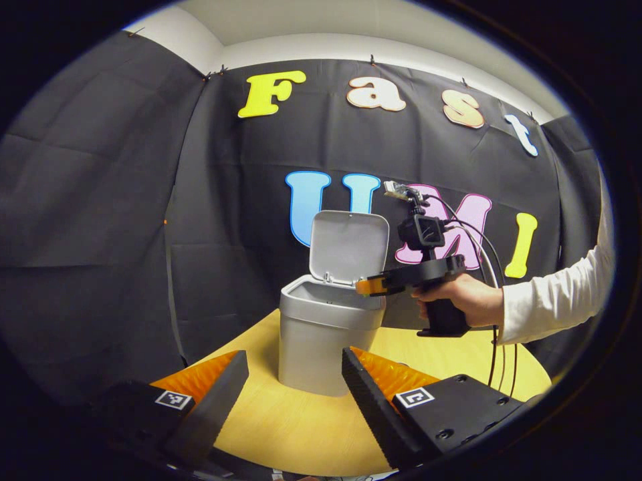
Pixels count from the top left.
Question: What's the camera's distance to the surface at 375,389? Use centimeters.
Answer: About 8.0 cm from the camera.

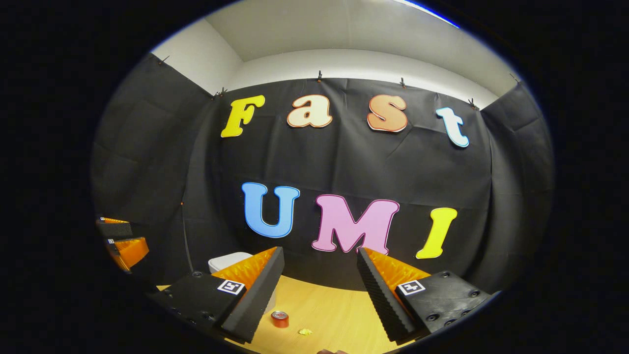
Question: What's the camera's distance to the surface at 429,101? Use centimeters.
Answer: About 61.5 cm from the camera.

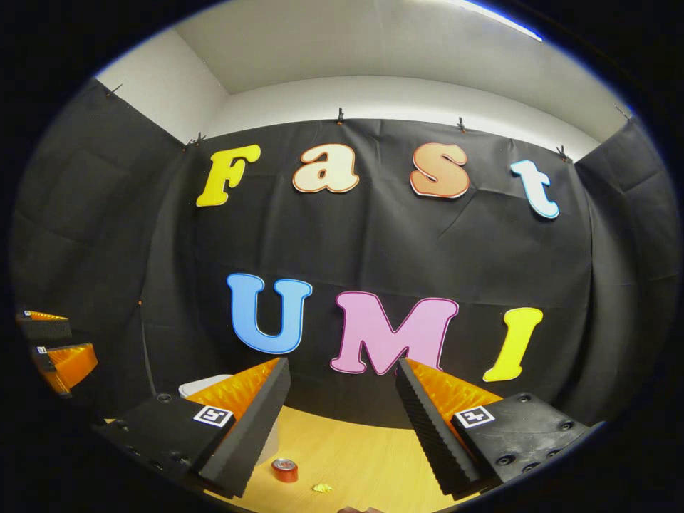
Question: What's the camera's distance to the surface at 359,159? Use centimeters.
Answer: About 76.9 cm from the camera.

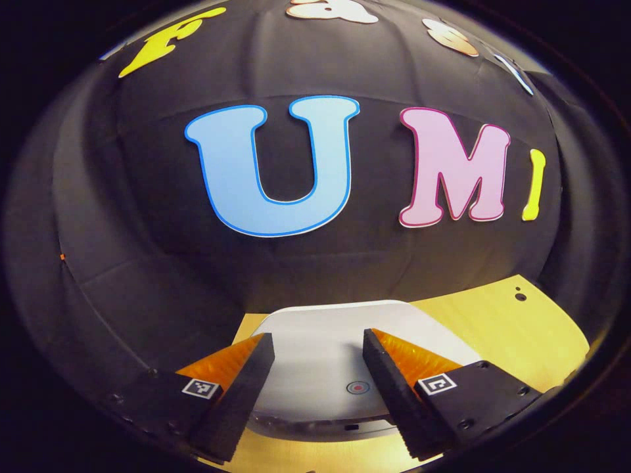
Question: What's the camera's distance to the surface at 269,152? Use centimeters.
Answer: About 34.6 cm from the camera.

